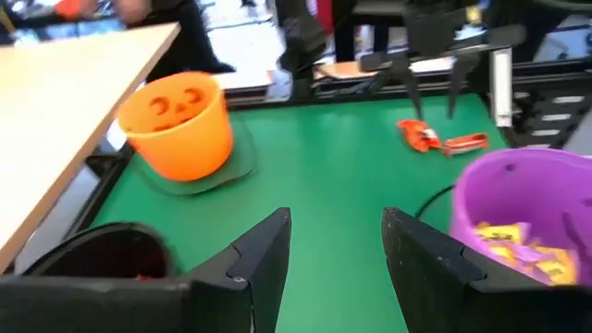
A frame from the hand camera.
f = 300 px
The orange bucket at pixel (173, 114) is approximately 153 millimetres in width.
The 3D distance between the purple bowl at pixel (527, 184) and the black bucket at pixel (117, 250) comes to 487 millimetres.
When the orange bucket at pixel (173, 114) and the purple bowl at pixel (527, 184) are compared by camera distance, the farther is the orange bucket.
